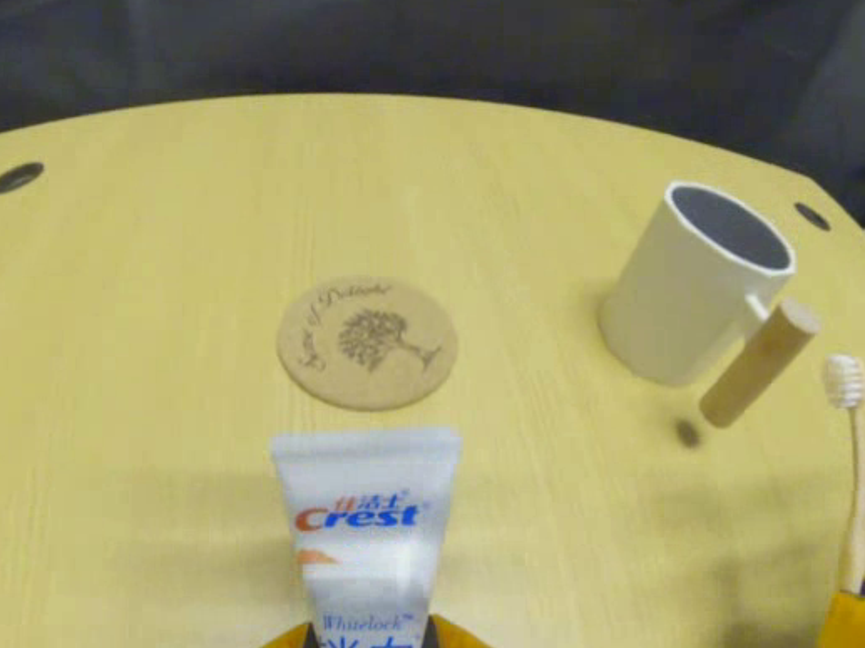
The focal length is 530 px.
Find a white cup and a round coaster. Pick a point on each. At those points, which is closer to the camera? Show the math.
White cup: pixel (708, 268), depth ≈ 20.7 cm
Round coaster: pixel (365, 327), depth ≈ 28.9 cm
Comparison: 20.7 < 28.9
Closer: white cup
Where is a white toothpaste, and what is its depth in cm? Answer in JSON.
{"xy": [365, 478], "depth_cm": 11.3}
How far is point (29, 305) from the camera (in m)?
0.294
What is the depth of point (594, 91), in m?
0.613
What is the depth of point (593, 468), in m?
0.243
